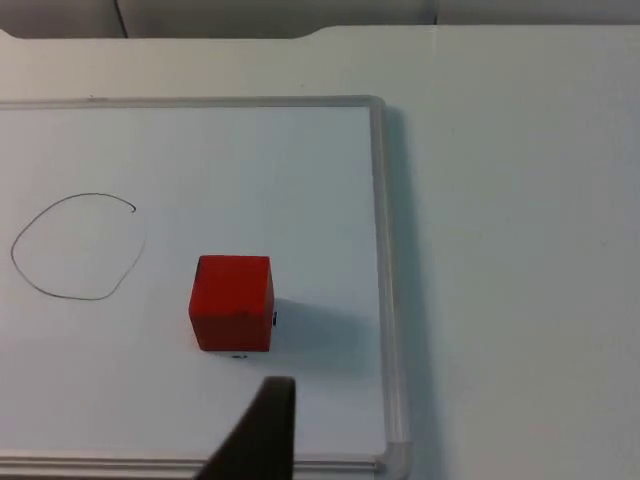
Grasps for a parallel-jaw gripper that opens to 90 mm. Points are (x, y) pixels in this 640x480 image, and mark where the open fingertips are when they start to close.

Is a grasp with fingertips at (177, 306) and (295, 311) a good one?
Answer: Yes

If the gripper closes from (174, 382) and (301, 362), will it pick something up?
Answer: No

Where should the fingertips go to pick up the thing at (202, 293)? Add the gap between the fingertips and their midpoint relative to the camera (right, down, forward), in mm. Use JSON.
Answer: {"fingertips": [[183, 308], [287, 310]], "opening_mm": 73, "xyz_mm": [-59, 37, 426]}

